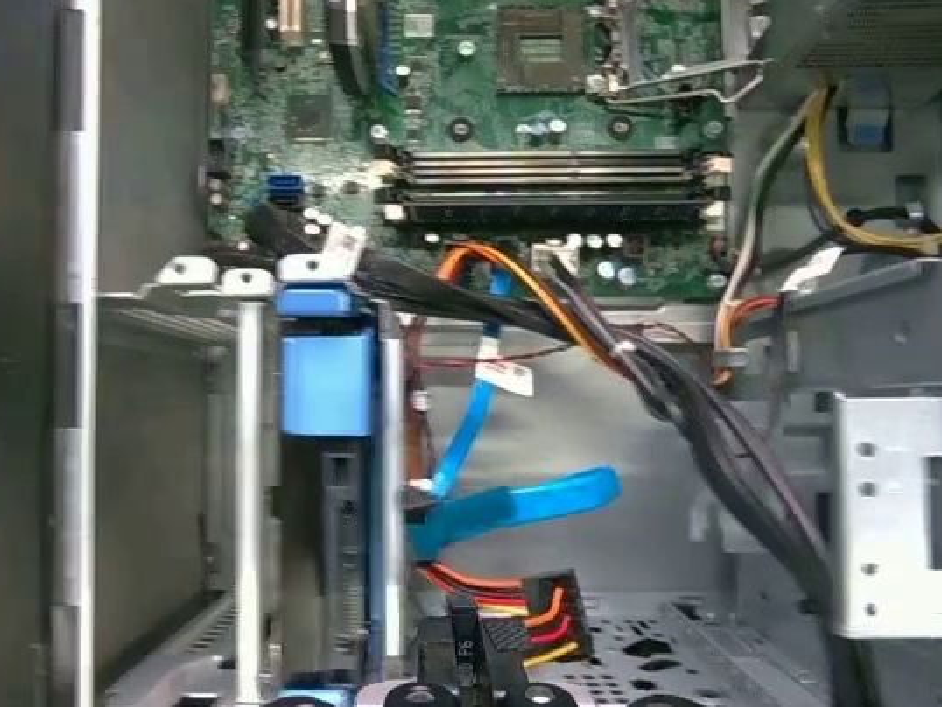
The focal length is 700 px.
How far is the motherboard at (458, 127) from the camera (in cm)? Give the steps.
True size ≈ 24.3 cm
Edges: (210, 127), (727, 127)
Size in pixels = 727 - 210 = 517 px
Distance from the camera = focal length · true size / size in pixels = 700 · 24.3 / 517 = 32.9 cm
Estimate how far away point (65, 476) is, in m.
0.174
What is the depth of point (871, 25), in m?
0.261
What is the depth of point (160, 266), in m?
0.252
